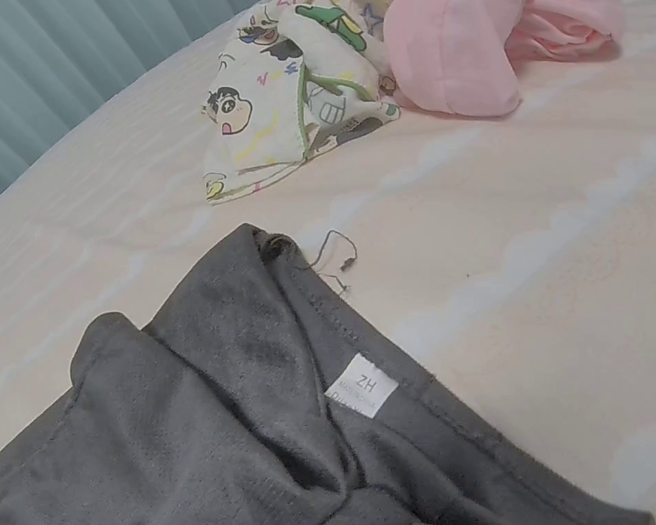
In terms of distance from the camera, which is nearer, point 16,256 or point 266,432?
point 266,432

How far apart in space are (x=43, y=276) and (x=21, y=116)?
4.142ft

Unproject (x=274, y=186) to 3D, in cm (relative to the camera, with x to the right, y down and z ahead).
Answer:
(-3.1, -4.6, 22.0)

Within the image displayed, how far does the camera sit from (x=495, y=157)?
0.598 feet

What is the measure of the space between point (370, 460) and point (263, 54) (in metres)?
0.265

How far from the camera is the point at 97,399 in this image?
12.1cm

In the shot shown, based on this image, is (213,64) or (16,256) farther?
(213,64)

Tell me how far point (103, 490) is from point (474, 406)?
0.440 feet

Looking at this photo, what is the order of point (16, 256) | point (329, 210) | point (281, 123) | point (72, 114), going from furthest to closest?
point (72, 114) > point (16, 256) > point (281, 123) > point (329, 210)

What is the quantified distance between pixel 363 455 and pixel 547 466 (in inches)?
2.14

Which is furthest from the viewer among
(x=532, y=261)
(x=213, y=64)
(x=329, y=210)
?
(x=213, y=64)

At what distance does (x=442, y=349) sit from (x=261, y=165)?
0.162m

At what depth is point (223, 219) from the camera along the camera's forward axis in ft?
0.700

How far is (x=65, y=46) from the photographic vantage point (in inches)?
39.73

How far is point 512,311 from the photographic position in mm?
123

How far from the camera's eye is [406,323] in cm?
13.1

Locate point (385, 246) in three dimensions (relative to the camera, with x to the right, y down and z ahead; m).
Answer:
(0.025, -0.007, 0.159)

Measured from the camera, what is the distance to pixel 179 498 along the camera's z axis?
8.5 cm

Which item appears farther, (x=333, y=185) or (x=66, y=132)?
(x=66, y=132)

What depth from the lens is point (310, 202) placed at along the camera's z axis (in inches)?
7.76

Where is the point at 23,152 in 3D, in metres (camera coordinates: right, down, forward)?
(-1.109, -0.502, 1.069)

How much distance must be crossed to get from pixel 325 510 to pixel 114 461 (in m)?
0.083

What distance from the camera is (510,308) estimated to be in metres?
0.124
